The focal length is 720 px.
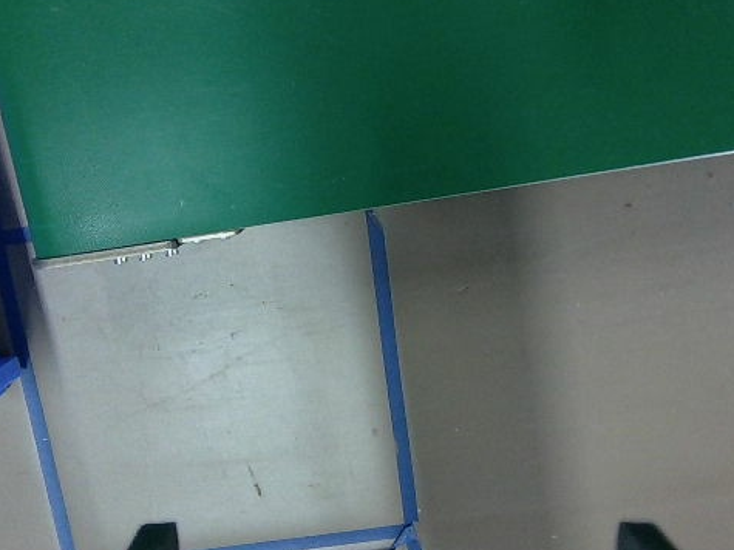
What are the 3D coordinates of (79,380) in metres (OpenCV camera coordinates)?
(-0.190, 0.070, 0.468)

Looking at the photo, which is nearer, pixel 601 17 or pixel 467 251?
pixel 601 17

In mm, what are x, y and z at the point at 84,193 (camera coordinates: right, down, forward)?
(-150, -43, 377)

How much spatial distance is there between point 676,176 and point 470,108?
163mm

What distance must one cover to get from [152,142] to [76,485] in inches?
10.04

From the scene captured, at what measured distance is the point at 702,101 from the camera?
14.80 inches

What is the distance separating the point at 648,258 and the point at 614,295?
0.03m

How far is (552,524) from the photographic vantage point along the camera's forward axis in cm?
50.0

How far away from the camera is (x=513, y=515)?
0.50 m

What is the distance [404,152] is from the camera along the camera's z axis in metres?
0.38

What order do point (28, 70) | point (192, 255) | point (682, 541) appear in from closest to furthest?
point (28, 70), point (192, 255), point (682, 541)

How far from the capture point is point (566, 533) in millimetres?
501

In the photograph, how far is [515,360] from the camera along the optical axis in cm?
47.5

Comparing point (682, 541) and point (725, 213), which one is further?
point (682, 541)

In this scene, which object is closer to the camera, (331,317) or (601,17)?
(601,17)

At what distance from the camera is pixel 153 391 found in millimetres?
472

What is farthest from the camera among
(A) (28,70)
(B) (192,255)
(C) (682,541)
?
(C) (682,541)

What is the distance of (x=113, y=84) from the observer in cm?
36.7

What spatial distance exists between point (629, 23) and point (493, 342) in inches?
8.15

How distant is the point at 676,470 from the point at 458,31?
331 mm

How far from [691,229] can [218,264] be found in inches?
11.88

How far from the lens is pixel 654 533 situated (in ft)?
0.46

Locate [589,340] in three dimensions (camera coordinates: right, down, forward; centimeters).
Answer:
(14.6, 4.3, 47.4)
